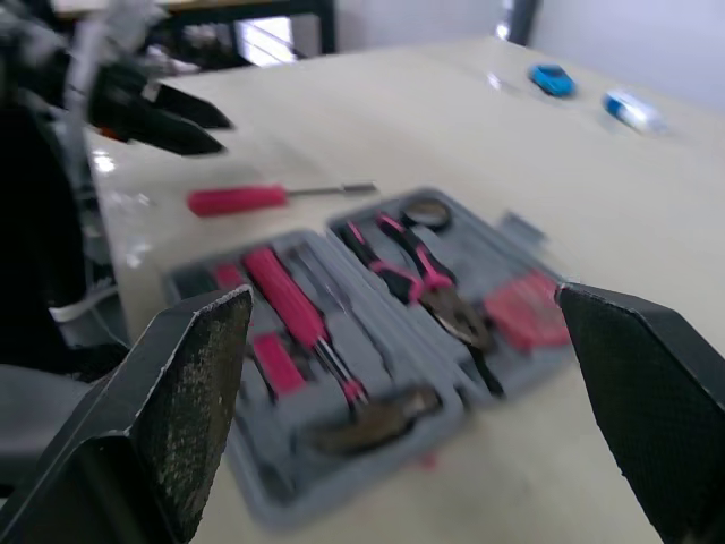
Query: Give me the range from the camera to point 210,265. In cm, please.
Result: It's about 32.1 cm away.
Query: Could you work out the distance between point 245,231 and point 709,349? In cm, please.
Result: About 35.4 cm apart.
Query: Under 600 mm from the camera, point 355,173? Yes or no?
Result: yes
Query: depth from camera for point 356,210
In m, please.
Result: Maybe 0.378 m.
